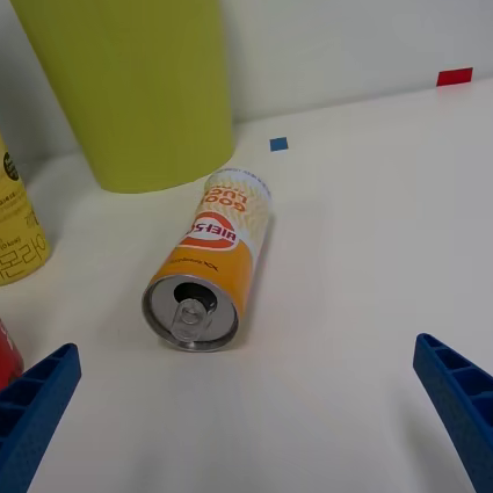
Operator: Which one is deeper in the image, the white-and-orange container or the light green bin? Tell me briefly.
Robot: That's the light green bin.
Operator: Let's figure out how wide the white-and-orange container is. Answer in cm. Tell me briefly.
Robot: 4.6 cm or so.
